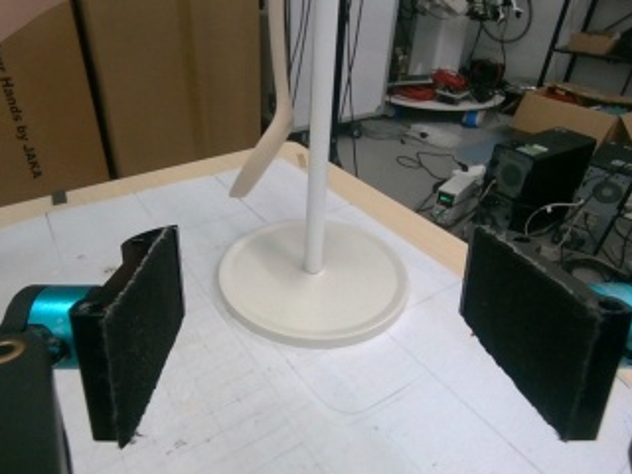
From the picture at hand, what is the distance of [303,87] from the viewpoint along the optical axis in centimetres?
209.5

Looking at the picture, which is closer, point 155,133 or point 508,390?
point 508,390

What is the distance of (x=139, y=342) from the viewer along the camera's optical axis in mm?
77

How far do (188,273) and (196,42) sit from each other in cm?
158.9

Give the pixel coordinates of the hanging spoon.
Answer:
[283,109]

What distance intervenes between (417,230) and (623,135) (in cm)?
222.1

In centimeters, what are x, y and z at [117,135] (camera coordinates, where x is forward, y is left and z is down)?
(172.6, 83.0, -42.6)

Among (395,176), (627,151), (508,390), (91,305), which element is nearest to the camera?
(91,305)

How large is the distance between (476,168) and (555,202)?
63.4 centimetres

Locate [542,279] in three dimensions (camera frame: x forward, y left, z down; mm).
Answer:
(80, -40, 8)

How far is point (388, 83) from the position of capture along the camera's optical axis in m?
2.983

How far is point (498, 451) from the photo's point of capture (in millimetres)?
328

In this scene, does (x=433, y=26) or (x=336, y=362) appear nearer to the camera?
(x=336, y=362)

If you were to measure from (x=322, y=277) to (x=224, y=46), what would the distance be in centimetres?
169.2

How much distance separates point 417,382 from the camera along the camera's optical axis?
37.6 cm

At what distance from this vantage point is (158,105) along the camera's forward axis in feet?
5.843

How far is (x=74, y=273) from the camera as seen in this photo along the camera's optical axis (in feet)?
1.539

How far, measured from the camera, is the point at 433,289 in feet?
1.579
